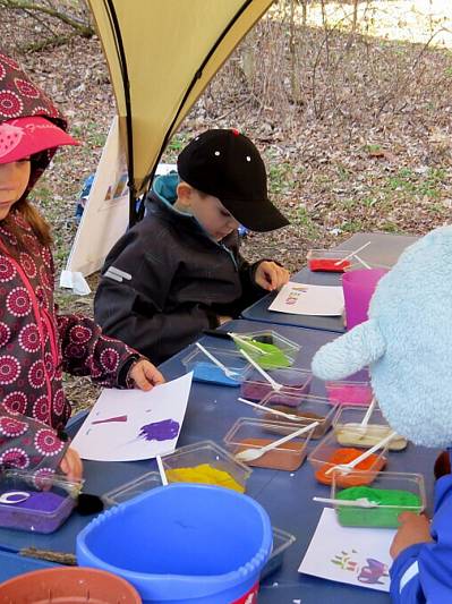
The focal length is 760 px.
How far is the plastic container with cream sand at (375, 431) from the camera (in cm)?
145.0
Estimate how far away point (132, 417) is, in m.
1.513
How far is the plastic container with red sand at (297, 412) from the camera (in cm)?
157.9
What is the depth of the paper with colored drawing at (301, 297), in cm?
233.4
